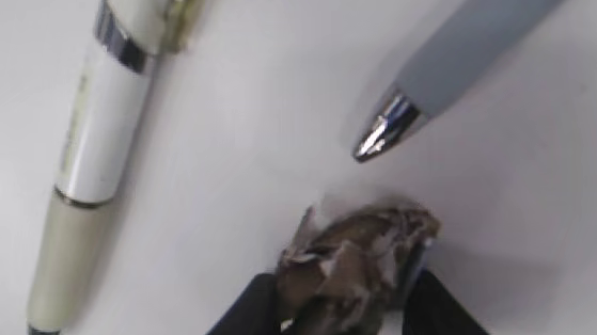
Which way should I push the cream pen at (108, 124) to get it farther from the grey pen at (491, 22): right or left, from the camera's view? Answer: left
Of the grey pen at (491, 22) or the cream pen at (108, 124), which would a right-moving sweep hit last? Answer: the grey pen
